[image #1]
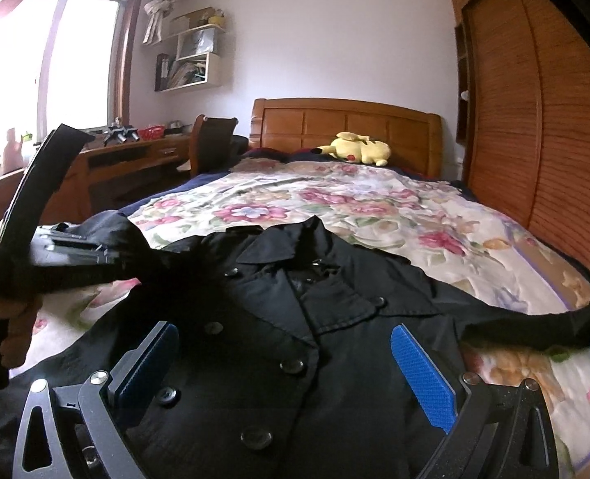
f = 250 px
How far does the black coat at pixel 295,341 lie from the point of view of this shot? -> That's 261 mm.
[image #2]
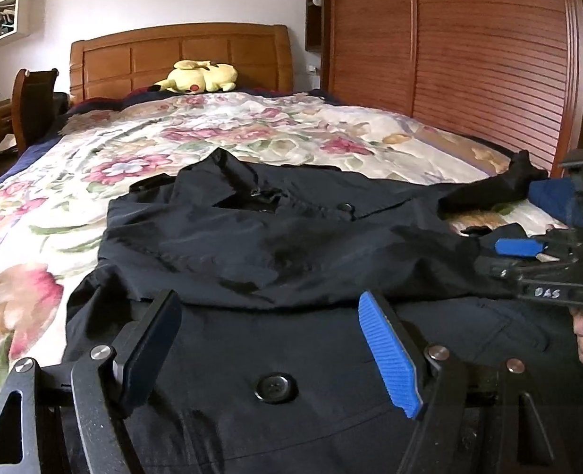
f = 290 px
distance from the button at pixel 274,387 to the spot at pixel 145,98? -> It comes to 1531 mm.
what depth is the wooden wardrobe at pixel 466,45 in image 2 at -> 708 mm or so.
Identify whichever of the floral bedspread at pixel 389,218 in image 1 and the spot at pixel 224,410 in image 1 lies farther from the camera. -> The floral bedspread at pixel 389,218 in image 1.
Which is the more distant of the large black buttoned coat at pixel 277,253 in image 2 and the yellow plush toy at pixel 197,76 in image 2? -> The yellow plush toy is the farther one.
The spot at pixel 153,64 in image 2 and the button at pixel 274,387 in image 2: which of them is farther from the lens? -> The spot at pixel 153,64 in image 2, I'd say.
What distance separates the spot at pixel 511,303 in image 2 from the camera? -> It's about 221 mm away.
